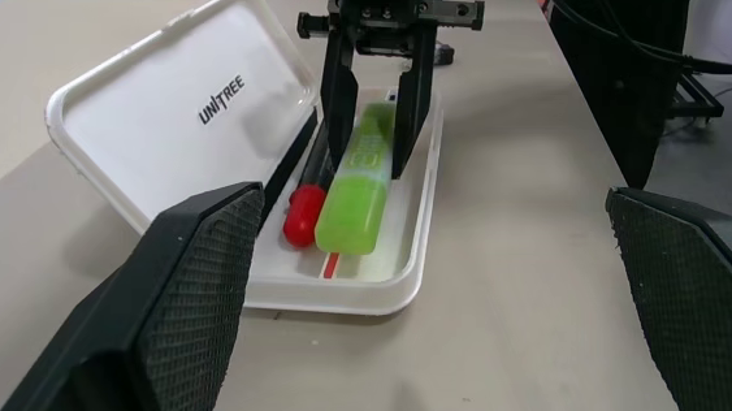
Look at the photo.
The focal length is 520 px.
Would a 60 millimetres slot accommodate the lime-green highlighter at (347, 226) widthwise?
Yes
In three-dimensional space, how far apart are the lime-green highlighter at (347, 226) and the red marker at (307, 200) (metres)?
Estimated: 0.042 metres.
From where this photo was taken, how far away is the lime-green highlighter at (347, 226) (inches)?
Its depth is about 8.6 inches.
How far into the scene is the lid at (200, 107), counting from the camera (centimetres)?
It's about 26.3 centimetres away.
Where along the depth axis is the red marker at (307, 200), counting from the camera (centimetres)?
About 25.1 centimetres.
